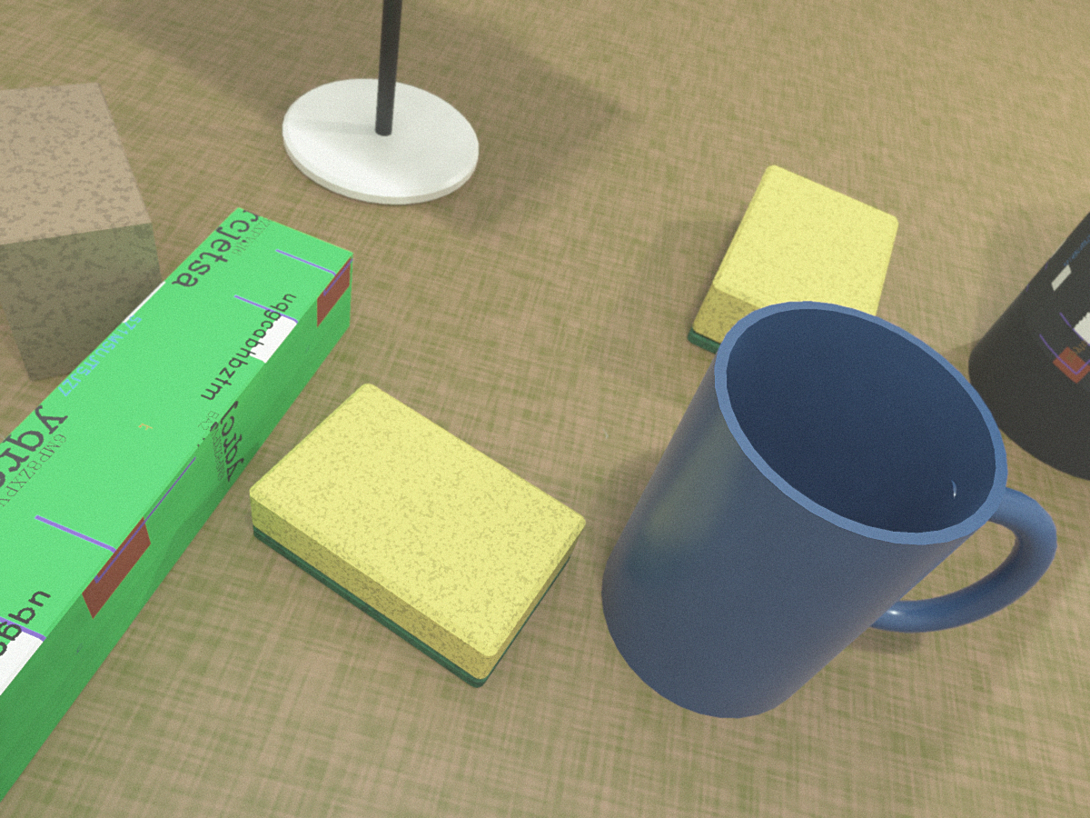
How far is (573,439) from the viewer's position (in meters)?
0.327

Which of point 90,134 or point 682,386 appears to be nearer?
point 90,134

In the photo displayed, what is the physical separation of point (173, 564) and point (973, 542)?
0.286 meters

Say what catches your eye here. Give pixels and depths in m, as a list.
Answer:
- mug (783, 566): 0.205 m

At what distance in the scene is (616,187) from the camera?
43.2cm

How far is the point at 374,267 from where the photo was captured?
0.362 metres

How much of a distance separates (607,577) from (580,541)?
0.020 metres

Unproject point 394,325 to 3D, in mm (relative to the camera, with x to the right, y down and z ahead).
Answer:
(-59, -33, 344)

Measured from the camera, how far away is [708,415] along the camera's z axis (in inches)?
8.25

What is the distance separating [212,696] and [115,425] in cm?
8.0

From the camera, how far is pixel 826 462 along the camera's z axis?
0.896ft

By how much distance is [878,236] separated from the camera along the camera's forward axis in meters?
0.390

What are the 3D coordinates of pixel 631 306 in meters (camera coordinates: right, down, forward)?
(0.038, -0.044, 0.380)

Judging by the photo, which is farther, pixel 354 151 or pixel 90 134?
pixel 354 151

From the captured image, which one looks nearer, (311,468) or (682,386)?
(311,468)

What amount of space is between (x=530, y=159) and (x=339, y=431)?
0.212m

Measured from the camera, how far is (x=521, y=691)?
0.860 ft

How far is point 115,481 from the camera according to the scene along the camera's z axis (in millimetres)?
235
